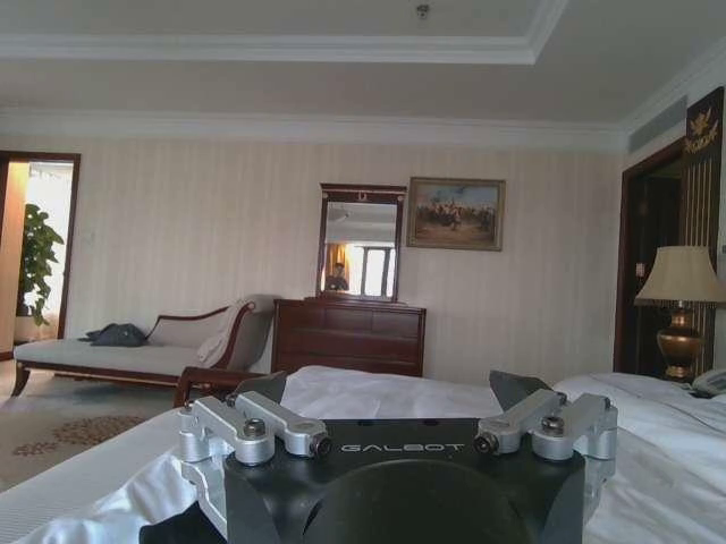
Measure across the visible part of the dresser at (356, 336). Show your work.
Real span ~ 109.3 cm
Edges: (273, 334), (423, 338)
Span in pixels = sqrt((423 - 273)**2 + (338 - 334)**2) = 150 px
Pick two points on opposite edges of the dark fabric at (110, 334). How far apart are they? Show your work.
Real span ~ 45.9 cm
Edges: (86, 334), (144, 334)
Span in pixels = 144 - 86 = 58 px
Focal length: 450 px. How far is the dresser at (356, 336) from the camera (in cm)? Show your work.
Depth = focal length * real span / span in pixels = 450 * 109.3 / 150 = 327.9 cm
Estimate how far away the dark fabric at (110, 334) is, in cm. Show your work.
Depth = focal length * real span / span in pixels = 450 * 45.9 / 58 = 356.1 cm
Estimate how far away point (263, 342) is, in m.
3.412
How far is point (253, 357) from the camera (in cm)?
333.6
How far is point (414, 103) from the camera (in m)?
3.369
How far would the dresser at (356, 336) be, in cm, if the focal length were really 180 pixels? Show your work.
Depth = focal length * real span / span in pixels = 180 * 109.3 / 150 = 131.2 cm
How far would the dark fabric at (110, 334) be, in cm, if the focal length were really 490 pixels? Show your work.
Depth = focal length * real span / span in pixels = 490 * 45.9 / 58 = 387.8 cm
